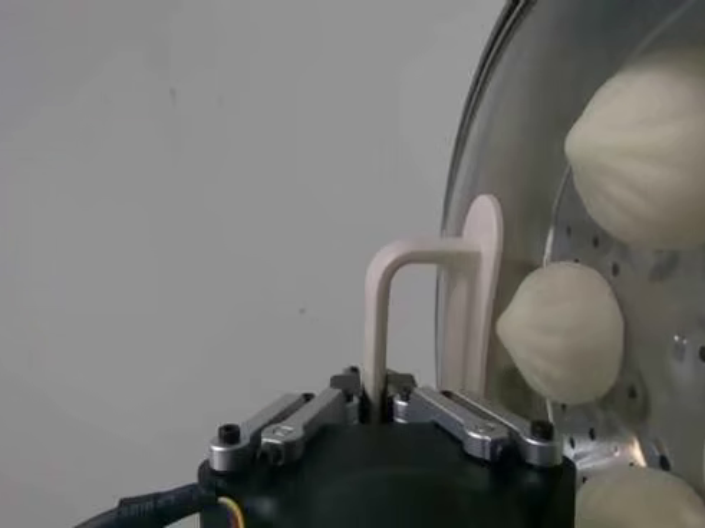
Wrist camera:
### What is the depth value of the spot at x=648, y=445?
Approximately 21.6 cm.

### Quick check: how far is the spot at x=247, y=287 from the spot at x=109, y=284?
Approximately 14.2 cm.

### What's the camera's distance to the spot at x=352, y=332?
Approximately 53.2 cm.

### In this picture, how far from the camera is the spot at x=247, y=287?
Approximately 51.2 cm.

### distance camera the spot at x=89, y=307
Approximately 49.0 cm.

